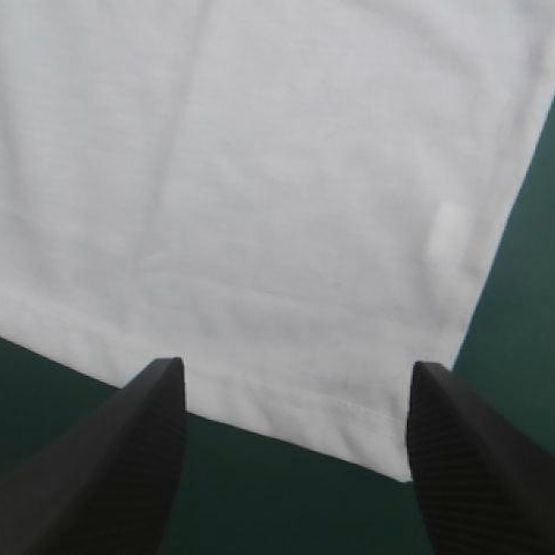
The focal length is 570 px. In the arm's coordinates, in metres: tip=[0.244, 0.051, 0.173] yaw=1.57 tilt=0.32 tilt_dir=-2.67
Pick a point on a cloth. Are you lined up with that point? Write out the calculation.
Cloth: pixel (261, 191)
Where the gripper would land: (330, 314)
Error right in the picture: about -0.028 m
Error up in the picture: about 0.047 m
Picture right, in the arm's axes = (cos(yaw), sin(yaw)) = (cos(1.57), sin(1.57)) = (0.001, 1.000)
Picture up, in the arm's axes = (-sin(yaw), cos(yaw)) = (-1.000, 0.001)
Move = error right * picture right + error up * picture up = -0.028 * (0.001, 1.000) + 0.047 * (-1.000, 0.001) = (-0.047, -0.028) m
Target = tip + move = (0.244, 0.051) + (-0.047, -0.028) = (0.197, 0.023) m
Distance to move = sqrt((-0.047)^2 + (-0.028)^2) = 0.055 m
Lined up (within 0.02 m)? 0.055 >= 0.02, so no
